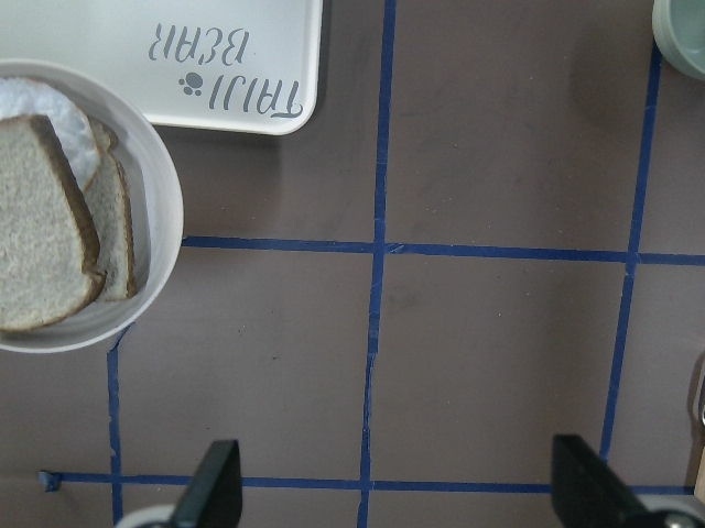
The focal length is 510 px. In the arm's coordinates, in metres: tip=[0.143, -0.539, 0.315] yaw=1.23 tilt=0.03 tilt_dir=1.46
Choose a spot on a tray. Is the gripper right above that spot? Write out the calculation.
Tray: pixel (224, 65)
Where the gripper would land: (359, 290)
Error right in the image ≈ -0.112 m
Error up in the image ≈ 0.200 m
Image right, in the arm's axes = (cos(yaw), sin(yaw)) = (cos(1.23), sin(1.23)) = (0.334, 0.942)
Image up, in the arm's axes = (-sin(yaw), cos(yaw)) = (-0.942, 0.334)
Move = error right × image right + error up × image up = -0.112 × (0.334, 0.942) + 0.200 × (-0.942, 0.334) = (-0.226, -0.039) m
New position = tip + move = (0.143, -0.539) + (-0.226, -0.039) = (-0.083, -0.578) m
Length of the move = √((-0.226)² + (-0.039)²) = 0.229 m
Lined up (within 0.02 m)? 0.229 ≥ 0.02, so no
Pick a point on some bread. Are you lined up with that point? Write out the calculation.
Bread: pixel (50, 246)
Where the gripper would land: (359, 290)
Error right in the image ≈ -0.197 m
Error up in the image ≈ 0.055 m
Image right, in the arm's axes = (cos(yaw), sin(yaw)) = (cos(1.23), sin(1.23)) = (0.334, 0.942)
Image up, in the arm's axes = (-sin(yaw), cos(yaw)) = (-0.942, 0.334)
Move = error right × image right + error up × image up = -0.197 × (0.334, 0.942) + 0.055 × (-0.942, 0.334) = (-0.118, -0.167) m
New position = tip + move = (0.143, -0.539) + (-0.118, -0.167) = (0.025, -0.706) m
Length of the move = √((-0.118)² + (-0.167)²) = 0.204 m
Lined up (within 0.02 m)? 0.204 ≥ 0.02, so no
